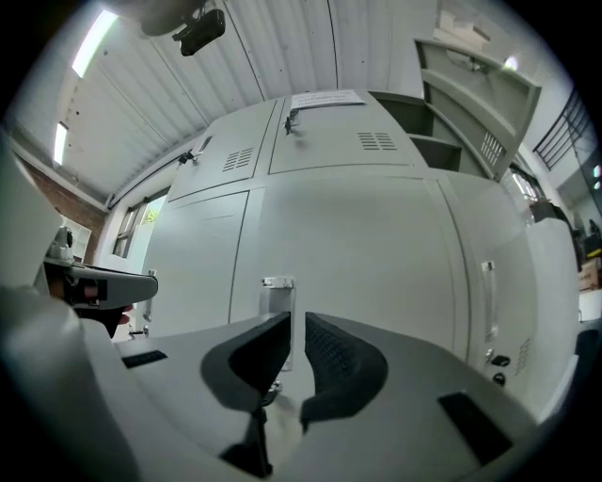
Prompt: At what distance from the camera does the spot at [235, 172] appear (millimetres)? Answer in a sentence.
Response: That's 255 mm.

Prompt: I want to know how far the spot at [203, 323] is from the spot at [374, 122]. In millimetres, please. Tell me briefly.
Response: Straight line: 502 mm.

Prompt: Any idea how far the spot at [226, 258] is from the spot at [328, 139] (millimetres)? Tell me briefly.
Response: Best guess: 282 mm.

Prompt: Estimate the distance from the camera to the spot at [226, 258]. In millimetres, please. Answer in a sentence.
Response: It's roughly 192 mm from the lens.

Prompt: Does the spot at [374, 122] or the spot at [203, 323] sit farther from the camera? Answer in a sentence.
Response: That would be the spot at [374, 122].

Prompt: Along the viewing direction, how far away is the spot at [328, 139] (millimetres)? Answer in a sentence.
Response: I'd estimate 239 mm.

